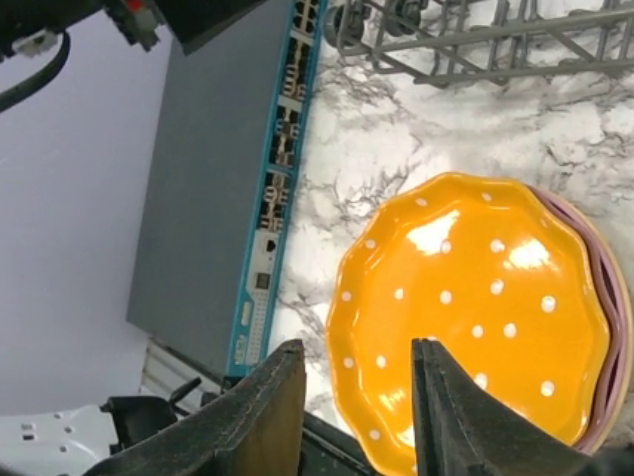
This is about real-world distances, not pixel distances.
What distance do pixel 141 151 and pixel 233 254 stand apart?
0.29 m

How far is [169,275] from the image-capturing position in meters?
0.72

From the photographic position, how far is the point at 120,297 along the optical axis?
2.688 feet

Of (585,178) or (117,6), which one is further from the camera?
(585,178)

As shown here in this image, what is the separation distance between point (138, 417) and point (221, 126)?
1.050 feet

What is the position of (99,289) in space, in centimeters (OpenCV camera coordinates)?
(-28.6, 7.0, 80.3)

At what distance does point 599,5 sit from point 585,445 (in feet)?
0.89

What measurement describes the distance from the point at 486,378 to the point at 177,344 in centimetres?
43.2

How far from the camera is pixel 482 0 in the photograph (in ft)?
1.44

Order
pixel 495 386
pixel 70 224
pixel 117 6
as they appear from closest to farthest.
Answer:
pixel 117 6 → pixel 495 386 → pixel 70 224

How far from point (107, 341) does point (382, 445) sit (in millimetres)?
552

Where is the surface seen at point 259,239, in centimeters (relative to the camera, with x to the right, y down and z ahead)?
(-5.5, 0.2, 58.9)

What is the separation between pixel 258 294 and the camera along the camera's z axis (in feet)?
1.95

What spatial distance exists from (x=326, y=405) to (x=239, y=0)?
33.8 cm

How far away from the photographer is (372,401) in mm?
389

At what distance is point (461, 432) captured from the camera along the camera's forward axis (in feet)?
0.28

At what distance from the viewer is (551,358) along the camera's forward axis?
302 mm

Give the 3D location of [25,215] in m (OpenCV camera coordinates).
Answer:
(-0.350, -0.025, 0.747)

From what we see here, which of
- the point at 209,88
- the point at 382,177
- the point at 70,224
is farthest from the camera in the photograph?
the point at 70,224

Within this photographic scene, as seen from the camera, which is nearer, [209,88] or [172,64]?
[209,88]

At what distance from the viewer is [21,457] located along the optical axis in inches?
17.94

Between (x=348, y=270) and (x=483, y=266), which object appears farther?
(x=348, y=270)

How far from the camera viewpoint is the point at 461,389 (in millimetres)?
104
